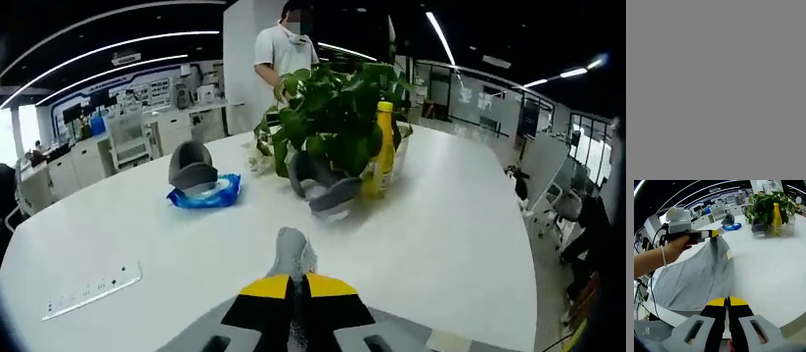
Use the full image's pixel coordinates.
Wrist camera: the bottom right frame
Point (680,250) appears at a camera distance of 197 mm.
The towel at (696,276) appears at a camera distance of 341 mm.
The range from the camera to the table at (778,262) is 243 mm.
